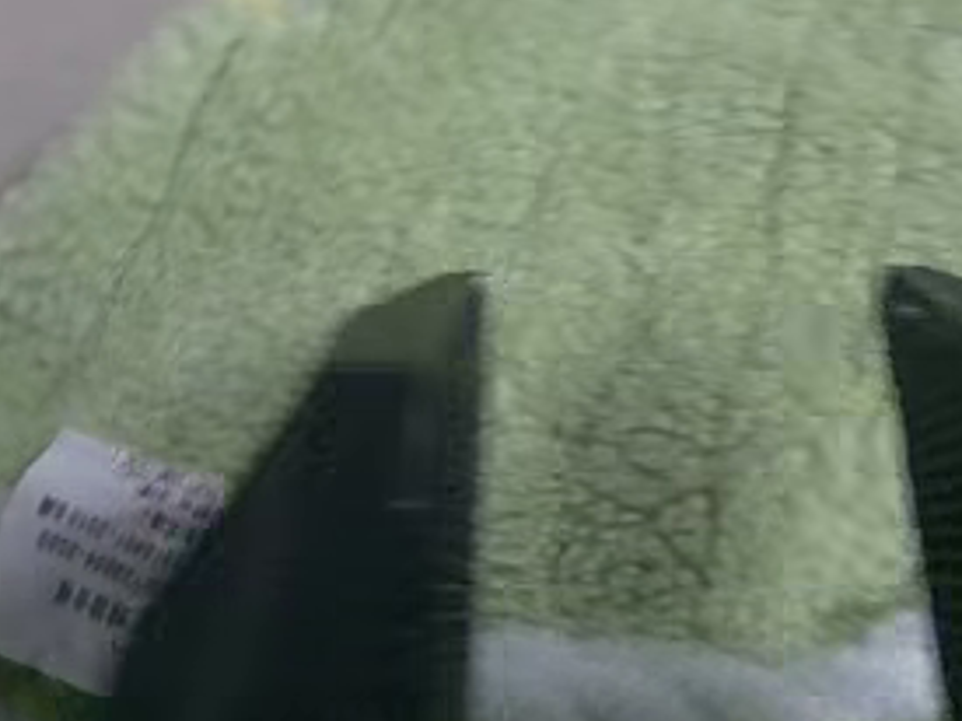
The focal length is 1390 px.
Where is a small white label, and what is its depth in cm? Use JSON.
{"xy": [89, 551], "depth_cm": 10.7}
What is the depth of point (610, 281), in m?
0.124
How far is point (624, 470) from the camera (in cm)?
11.6
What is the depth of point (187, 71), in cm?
13.1
